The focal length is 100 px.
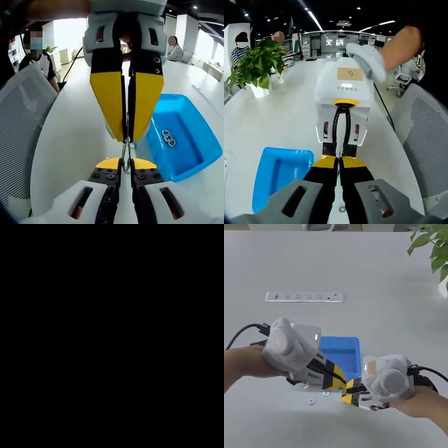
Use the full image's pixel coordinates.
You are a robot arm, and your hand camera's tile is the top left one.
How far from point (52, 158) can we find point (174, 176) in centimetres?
20.1

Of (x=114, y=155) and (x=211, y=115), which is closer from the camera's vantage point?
(x=114, y=155)

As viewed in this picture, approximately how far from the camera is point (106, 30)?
0.065 m

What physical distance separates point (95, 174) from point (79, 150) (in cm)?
10.8

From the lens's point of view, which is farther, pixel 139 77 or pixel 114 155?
pixel 114 155

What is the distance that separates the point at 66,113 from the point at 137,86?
0.226 metres

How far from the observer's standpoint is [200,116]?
0.139 meters

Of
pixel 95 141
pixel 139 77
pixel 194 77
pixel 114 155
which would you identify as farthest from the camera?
pixel 194 77

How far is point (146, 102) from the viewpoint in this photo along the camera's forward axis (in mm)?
61

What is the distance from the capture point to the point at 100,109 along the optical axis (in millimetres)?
243

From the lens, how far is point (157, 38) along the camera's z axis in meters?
0.062

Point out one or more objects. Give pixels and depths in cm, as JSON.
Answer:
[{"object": "container", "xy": [169, 138], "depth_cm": 16.6}]

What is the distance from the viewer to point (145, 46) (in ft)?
0.204

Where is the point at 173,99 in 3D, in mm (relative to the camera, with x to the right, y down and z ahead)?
(139, -31, 193)

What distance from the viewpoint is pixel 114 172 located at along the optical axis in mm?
75

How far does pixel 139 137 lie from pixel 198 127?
176 millimetres

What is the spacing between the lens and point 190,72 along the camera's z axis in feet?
1.597

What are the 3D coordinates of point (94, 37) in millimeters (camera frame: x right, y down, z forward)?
(-17, -63, 65)
